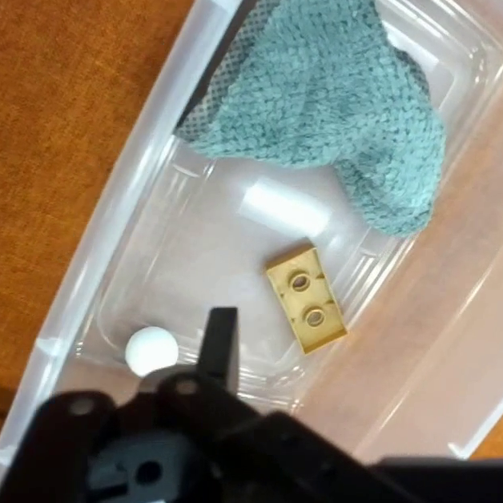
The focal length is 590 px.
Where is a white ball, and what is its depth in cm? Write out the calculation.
Pixel: (152, 351)
Opposite edges: (124, 359), (175, 339)
Span in the image = √((175 - 124)² + (359 - 339)²) = 55 px
True span ≈ 3.8 cm
Depth = focal length × true span / span in the image = 590 × 3.8 / 55 = 40.8 cm
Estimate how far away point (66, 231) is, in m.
0.385
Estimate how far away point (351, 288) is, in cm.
45.6
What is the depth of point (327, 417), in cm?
46.7
